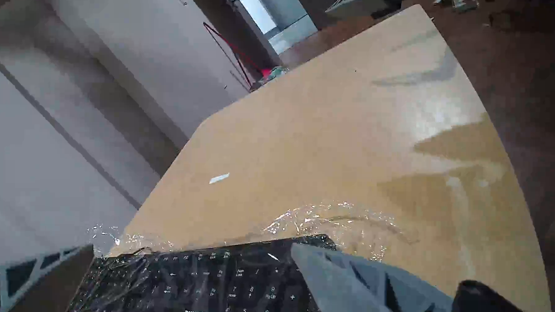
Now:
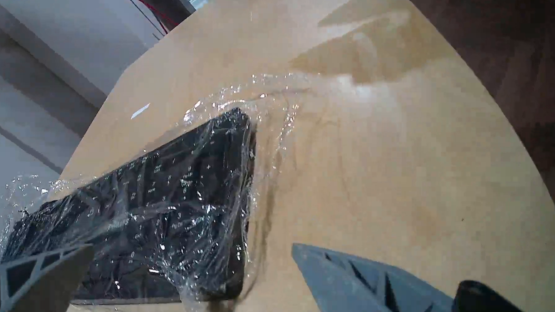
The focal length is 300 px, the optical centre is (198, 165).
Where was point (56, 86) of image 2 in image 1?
[132, 111]
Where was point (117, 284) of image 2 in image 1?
out of view
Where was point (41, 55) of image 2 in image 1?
[123, 81]
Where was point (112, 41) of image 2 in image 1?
[189, 74]
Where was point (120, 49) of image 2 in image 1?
[195, 83]
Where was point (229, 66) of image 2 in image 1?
[314, 162]
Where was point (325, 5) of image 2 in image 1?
[421, 124]
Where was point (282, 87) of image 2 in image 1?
[370, 213]
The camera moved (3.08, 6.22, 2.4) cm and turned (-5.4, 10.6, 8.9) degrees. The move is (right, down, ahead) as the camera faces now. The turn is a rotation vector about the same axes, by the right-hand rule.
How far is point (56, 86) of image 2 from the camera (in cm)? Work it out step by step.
Match in image 1: (132, 111)
Lens distortion: small
Corrected for the turn = (132, 111) rotated by (5.4, -10.6, -8.9) degrees = (58, 93)
Shift in y = 93 - 86 = 7 px, too small to triangulate
Depth ≈ 218.2 cm
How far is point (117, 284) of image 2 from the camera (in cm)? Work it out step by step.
Match in image 1: out of view, so can't triangulate
Depth ≈ 20.5 cm
